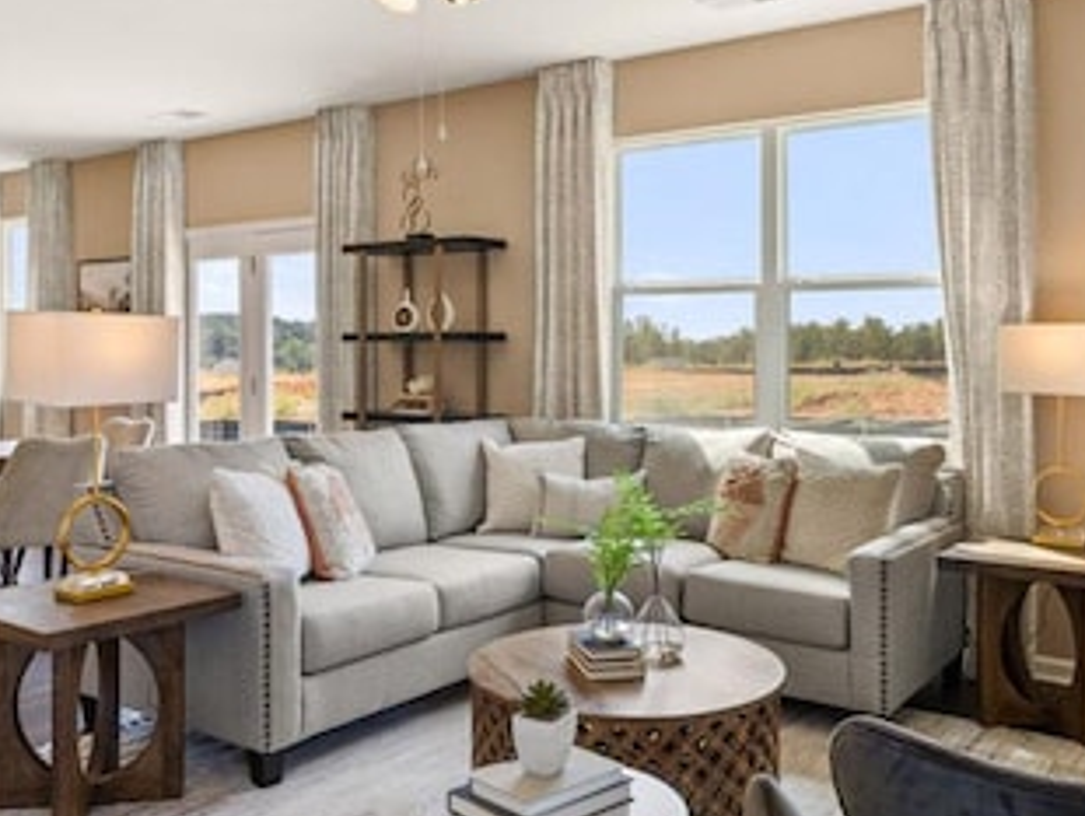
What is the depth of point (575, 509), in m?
4.72
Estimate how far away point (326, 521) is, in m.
3.93
